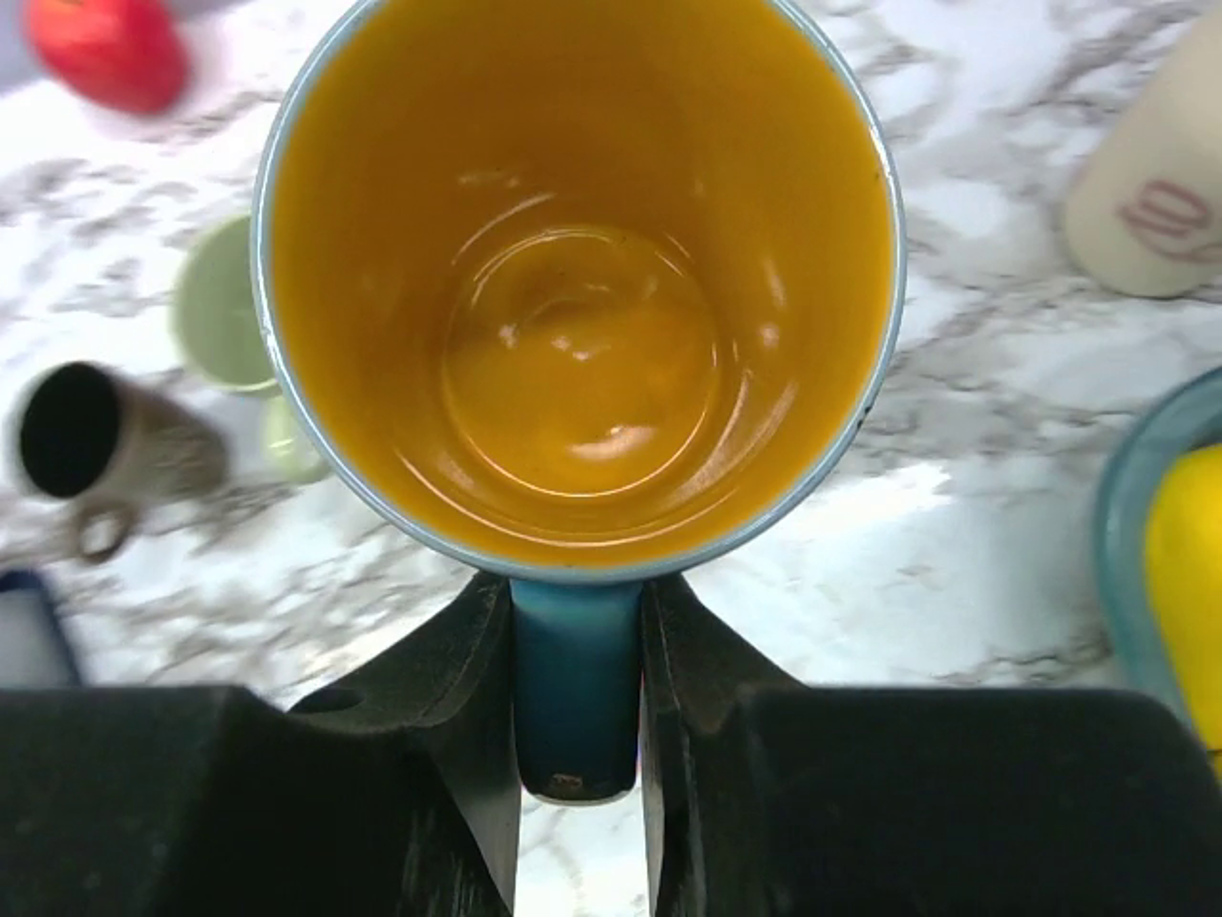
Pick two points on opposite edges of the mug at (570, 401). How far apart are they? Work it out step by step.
Actual span ≈ 7.6 cm
Opposite edges: (289, 401), (871, 401)
Apparent span = 871 - 289 = 582 px
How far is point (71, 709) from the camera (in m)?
0.034
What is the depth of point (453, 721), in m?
0.075
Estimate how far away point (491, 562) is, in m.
0.098
